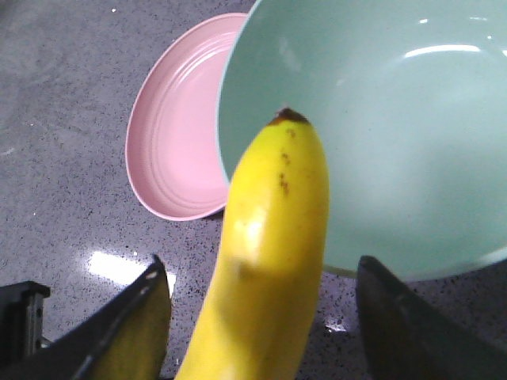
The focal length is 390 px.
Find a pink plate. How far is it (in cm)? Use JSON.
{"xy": [177, 178], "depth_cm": 38.6}
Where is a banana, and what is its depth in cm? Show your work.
Pixel: (257, 312)
Opposite edges: (221, 241), (322, 269)
Size in pixels = √((322 - 221)² + (269 - 241)²) = 105 px
Physical size ≈ 3.5 cm
Depth = focal length · physical size / size in pixels = 390 · 3.5 / 105 = 13.0 cm
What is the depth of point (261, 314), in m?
0.118
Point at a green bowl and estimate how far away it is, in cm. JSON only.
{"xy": [398, 82], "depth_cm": 27.1}
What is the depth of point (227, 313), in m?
0.123
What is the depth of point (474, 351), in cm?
6.9
